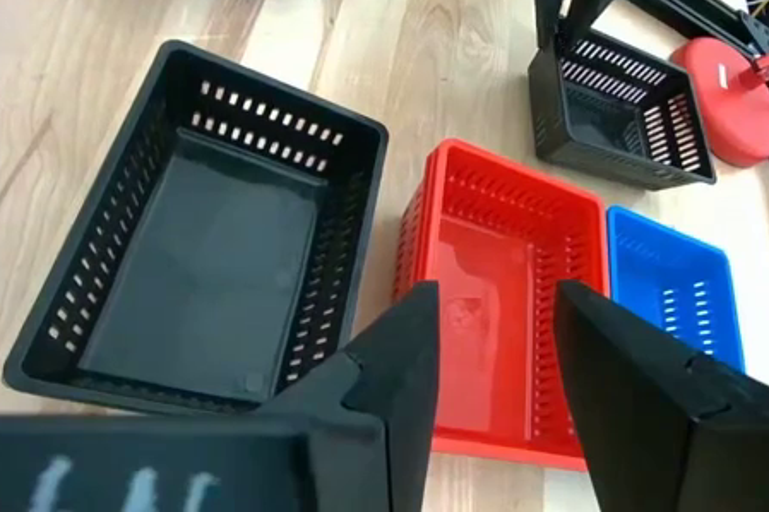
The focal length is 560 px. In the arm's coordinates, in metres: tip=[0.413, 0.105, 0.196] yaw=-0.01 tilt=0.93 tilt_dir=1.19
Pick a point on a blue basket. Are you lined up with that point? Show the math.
Blue basket: at (670, 271)
Spot straight below the gripper: (289, 414)
Gap right in the image ~ 0.255 m
Gap up in the image ~ 0.111 m
Image right, in the arm's axes = (cos(yaw), sin(yaw)) = (cos(-0.01), sin(-0.01)) = (1.000, -0.010)
Image up, in the arm's axes = (-sin(yaw), cos(yaw)) = (0.010, 1.000)
Move = gap right * image right + gap up * image up = 0.255 * (1.000, -0.010) + 0.111 * (0.010, 1.000) = (0.256, 0.108) m
Target = tip + move = (0.413, 0.105) + (0.256, 0.108) = (0.669, 0.213) m
Length of the move = sqrt(0.256**2 + 0.108**2) = 0.278 m
Lined up (within 0.02 m)? 0.278 >= 0.02, so no
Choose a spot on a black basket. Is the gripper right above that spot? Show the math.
Black basket: at (194, 307)
Spot straight below the gripper: (289, 414)
Gap right in the image ~ -0.050 m
Gap up in the image ~ 0.043 m
Image right, in the arm's axes = (cos(yaw), sin(yaw)) = (cos(-0.01), sin(-0.01)) = (1.000, -0.010)
Image up, in the arm's axes = (-sin(yaw), cos(yaw)) = (0.010, 1.000)
Move = gap right * image right + gap up * image up = -0.050 * (1.000, -0.010) + 0.043 * (0.010, 1.000) = (-0.050, 0.043) m
Target = tip + move = (0.413, 0.105) + (-0.050, 0.043) = (0.363, 0.148) m
Length of the move = sqrt((-0.050)**2 + 0.043**2) = 0.066 m
Lined up (within 0.02 m)? 0.066 >= 0.02, so no
